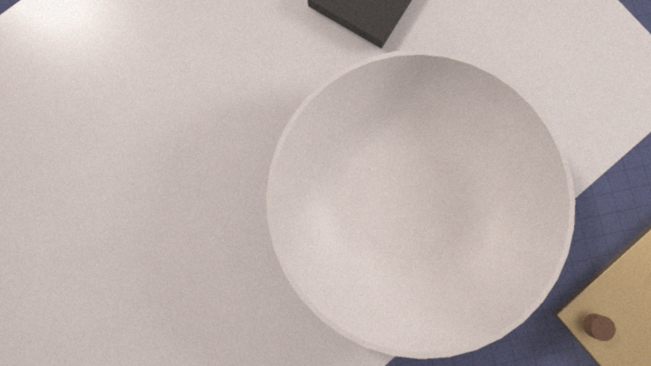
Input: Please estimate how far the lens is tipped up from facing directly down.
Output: 6 degrees.
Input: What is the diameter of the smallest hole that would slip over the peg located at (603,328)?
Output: 14 millimetres.
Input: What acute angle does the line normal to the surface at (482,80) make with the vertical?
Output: 62 degrees.
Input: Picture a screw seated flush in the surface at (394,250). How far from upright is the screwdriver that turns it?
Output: 0 degrees.
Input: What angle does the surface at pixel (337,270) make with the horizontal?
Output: 39 degrees.
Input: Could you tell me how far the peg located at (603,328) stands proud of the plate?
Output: 10 millimetres.
